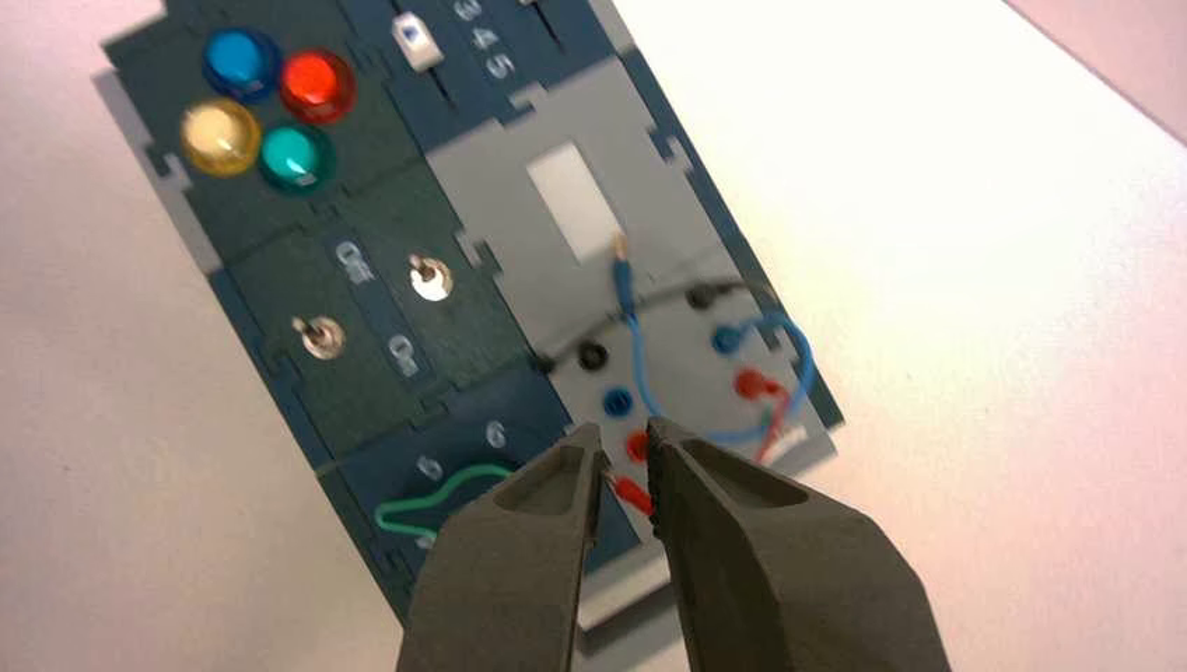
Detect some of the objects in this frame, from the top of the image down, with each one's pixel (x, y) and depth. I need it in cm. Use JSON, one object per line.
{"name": "blue dome button", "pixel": [242, 65], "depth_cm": 25.2}
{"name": "red dome button", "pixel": [318, 87], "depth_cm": 25.3}
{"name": "yellow dome button", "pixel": [221, 137], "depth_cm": 25.1}
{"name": "green dome button", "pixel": [297, 158], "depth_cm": 25.2}
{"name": "black cable", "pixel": [700, 294], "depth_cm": 26.4}
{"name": "blue cable", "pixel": [806, 378], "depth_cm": 26.9}

